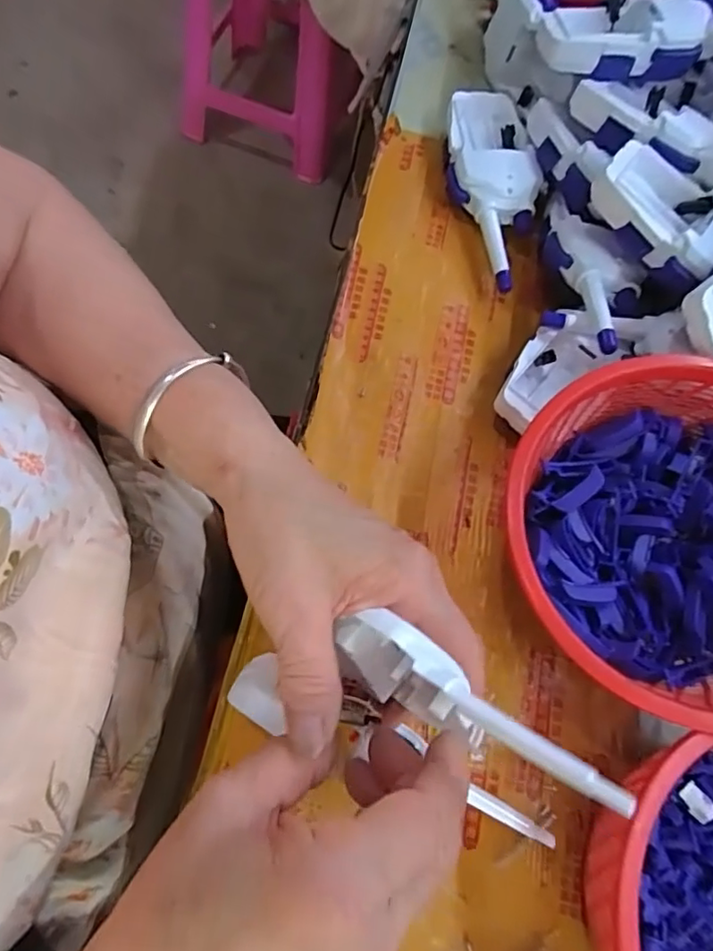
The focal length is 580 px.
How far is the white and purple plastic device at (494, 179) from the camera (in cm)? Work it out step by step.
Endpoints: (459, 91), (506, 292)
Actual size ≈ 15.1 cm
Size in pixels = √((506 - 459)² + (292 - 91)²) = 206 px
Depth = focal length × actual size / size in pixels = 580 × 15.1 / 206 = 42.5 cm
